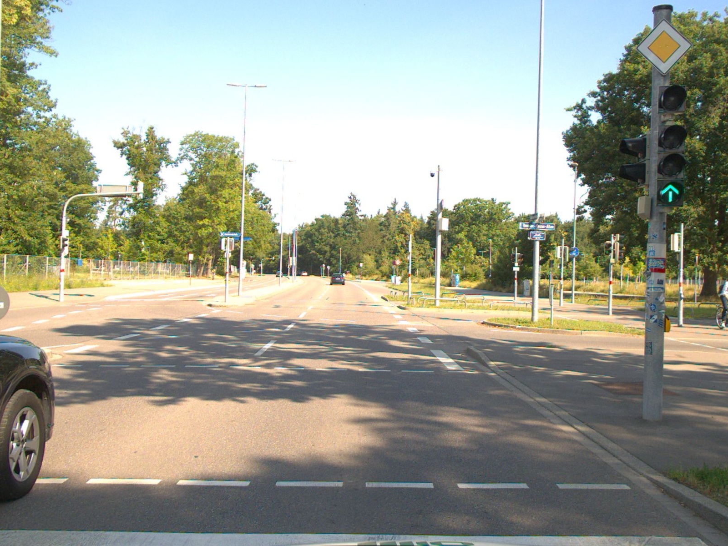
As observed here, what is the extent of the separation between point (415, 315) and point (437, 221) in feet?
23.2

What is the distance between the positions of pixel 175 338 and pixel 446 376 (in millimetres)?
8236

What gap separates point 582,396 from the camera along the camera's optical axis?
9.30m

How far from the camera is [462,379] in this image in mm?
10862

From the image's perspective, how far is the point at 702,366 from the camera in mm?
12595

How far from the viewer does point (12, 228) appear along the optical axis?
52214 millimetres

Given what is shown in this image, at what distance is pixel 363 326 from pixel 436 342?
16.6 ft

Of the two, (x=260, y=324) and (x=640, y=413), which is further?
(x=260, y=324)

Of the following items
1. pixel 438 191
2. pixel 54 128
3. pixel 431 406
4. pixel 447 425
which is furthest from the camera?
pixel 54 128

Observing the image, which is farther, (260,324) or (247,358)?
(260,324)

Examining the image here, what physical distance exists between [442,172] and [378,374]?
22923 mm

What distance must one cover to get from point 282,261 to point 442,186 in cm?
4313

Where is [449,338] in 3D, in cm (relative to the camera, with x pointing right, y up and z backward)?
(210, -152, -1800)

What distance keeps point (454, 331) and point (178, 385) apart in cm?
1138

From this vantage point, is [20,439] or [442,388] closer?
[20,439]

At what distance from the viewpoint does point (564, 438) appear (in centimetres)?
699

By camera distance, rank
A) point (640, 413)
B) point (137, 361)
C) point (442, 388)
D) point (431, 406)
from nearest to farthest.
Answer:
point (640, 413) → point (431, 406) → point (442, 388) → point (137, 361)

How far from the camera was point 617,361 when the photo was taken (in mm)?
13006

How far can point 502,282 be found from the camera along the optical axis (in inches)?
2653

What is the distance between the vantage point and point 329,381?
1043 centimetres

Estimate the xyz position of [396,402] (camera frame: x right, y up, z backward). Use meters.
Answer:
(0.40, -1.48, -8.78)

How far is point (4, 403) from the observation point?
15.4 ft

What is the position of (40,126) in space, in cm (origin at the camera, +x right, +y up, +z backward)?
(-2338, 1008, -5344)
